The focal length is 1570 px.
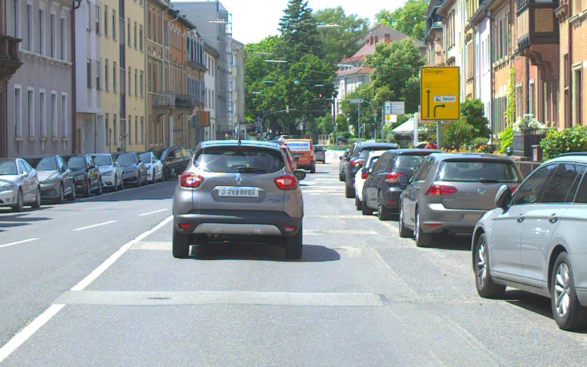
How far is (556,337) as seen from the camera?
40.3ft

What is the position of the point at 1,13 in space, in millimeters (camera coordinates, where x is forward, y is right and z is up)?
(54100, -10114, 5844)

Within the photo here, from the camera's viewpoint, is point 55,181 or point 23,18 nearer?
point 55,181

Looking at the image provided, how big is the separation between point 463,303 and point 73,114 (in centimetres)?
5339

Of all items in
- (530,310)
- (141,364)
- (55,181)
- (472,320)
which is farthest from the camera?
(55,181)

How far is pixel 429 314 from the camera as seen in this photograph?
45.9 feet

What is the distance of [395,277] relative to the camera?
58.0ft

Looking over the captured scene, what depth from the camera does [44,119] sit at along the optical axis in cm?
6178

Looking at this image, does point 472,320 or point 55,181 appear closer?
point 472,320

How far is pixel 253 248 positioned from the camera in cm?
2189

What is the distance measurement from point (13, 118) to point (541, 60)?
1908cm

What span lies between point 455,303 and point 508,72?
190 feet

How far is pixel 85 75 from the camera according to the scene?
7034cm

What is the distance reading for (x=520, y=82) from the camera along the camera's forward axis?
66.4 meters

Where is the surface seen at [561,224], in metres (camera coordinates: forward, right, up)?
(13.35, 2.27, -0.34)

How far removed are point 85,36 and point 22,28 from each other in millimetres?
13154

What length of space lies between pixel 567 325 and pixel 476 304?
173cm

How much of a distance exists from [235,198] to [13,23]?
37.8 m

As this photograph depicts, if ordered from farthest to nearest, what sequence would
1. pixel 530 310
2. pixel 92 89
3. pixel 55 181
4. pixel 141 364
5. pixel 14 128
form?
pixel 92 89 → pixel 14 128 → pixel 55 181 → pixel 530 310 → pixel 141 364

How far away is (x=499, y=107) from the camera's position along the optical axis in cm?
6956

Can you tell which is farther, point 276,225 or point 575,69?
point 575,69

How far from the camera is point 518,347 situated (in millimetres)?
11716

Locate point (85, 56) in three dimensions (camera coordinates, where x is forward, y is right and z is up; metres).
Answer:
(70.28, -9.32, 5.68)
